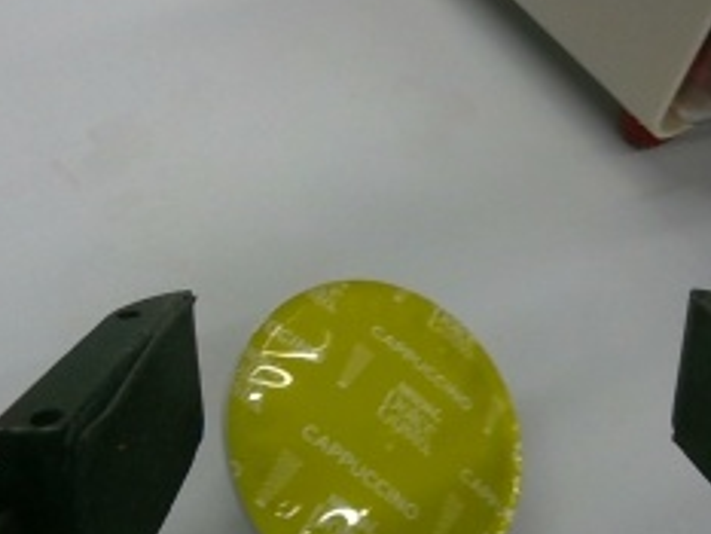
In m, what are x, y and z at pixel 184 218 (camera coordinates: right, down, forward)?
(-0.045, -0.013, 0.177)

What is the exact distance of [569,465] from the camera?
140 millimetres

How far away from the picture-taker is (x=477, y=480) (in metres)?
0.110

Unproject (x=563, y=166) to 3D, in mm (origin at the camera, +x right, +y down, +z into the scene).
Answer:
(61, -30, 192)

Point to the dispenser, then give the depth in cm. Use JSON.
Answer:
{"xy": [657, 7], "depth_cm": 15.9}

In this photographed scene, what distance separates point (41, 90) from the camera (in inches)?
8.04

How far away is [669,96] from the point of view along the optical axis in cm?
16.5

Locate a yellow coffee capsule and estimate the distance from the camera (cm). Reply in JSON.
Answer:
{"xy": [376, 443], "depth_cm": 11.1}

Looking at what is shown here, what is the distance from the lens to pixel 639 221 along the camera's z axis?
0.181 m

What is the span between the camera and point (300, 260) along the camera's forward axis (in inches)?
6.69

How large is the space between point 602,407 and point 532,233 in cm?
5.1

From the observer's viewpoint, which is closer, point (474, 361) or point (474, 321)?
point (474, 361)

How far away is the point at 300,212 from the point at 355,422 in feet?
0.261

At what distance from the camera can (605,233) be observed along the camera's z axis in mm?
178

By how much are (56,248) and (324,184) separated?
7.1cm

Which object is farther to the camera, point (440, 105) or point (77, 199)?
point (440, 105)

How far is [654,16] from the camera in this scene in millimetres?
161

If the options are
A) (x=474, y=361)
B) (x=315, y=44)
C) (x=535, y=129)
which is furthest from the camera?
(x=315, y=44)

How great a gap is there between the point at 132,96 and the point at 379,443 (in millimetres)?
143
